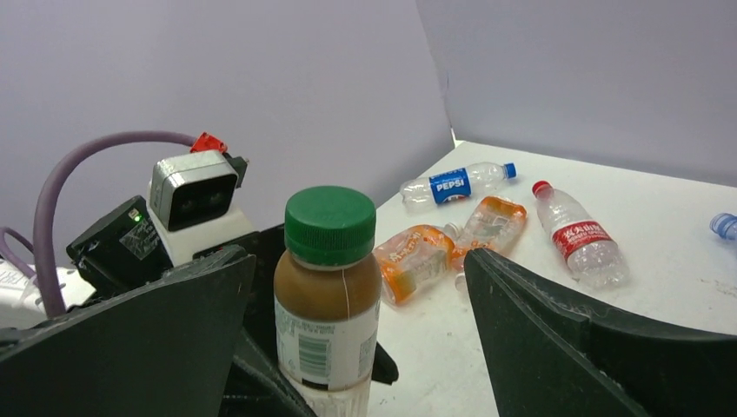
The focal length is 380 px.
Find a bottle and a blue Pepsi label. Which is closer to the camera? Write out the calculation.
Bottle: pixel (328, 273), depth ≈ 16.3 cm
Blue Pepsi label: pixel (451, 187), depth ≈ 76.0 cm
Comparison: 16.3 < 76.0
Closer to the camera: bottle
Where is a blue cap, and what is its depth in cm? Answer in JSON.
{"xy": [510, 169], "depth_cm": 75.0}
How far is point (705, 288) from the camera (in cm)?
45.8
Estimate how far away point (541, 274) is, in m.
0.565
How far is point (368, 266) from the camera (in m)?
0.171
